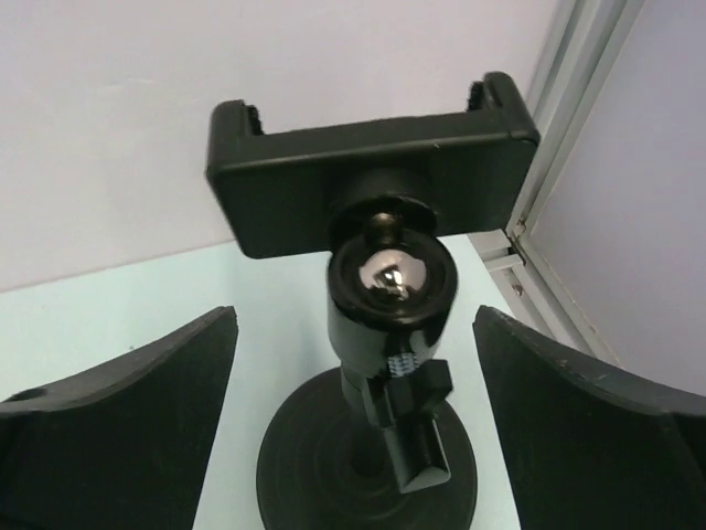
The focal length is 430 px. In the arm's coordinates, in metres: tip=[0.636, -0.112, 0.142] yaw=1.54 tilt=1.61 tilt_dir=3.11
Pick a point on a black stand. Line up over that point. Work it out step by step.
Black stand: at (312, 488)
Where the gripper would land: (354, 317)
Gap right in the image ≈ -0.022 m
Gap up in the image ≈ -0.030 m
Image right, in the arm's axes = (cos(yaw), sin(yaw)) = (cos(1.54), sin(1.54)) = (0.031, 1.000)
Image up, in the arm's axes = (-sin(yaw), cos(yaw)) = (-1.000, 0.031)
Move = gap right × image right + gap up × image up = -0.022 × (0.031, 1.000) + (-0.030) × (-1.000, 0.031) = (0.029, -0.023) m
Goal = tip + move = (0.636, -0.112) + (0.029, -0.023) = (0.665, -0.135) m
Length of the move = √(0.029² + (-0.023)²) = 0.037 m
Lined up to begin with (within 0.02 m)? 0.037 ≥ 0.02, so no
